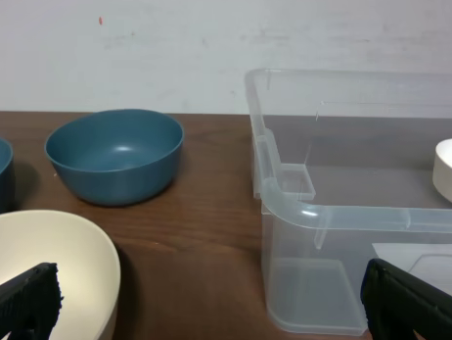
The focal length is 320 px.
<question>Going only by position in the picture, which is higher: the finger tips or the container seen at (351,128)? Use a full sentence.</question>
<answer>The container seen at (351,128) is higher in the picture.</answer>
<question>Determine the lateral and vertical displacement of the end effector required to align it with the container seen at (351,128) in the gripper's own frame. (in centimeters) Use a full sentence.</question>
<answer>To line the gripper up with the container seen at (351,128) in its own frame, it should move 19.0 cm to the right and 6.5 cm down.</answer>
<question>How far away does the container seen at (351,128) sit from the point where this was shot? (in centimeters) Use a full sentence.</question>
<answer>The container seen at (351,128) sits 40.9 cm from the camera.</answer>
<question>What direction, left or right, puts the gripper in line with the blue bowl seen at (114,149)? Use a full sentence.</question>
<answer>To center on the blue bowl seen at (114,149), the arm must translate left.</answer>
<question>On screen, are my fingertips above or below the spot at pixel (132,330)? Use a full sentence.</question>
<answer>The fingertips appear above the spot at pixel (132,330) in the photo.</answer>
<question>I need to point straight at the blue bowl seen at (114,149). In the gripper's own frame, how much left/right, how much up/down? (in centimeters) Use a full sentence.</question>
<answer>The alignment correction needed for the blue bowl seen at (114,149) in the gripper frame is 13.3 cm to the left and 11.3 cm down.</answer>
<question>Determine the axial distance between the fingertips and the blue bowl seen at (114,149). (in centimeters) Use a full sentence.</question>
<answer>The fingertips would draw level with the blue bowl seen at (114,149) after a forward move of 36.0 cm.</answer>
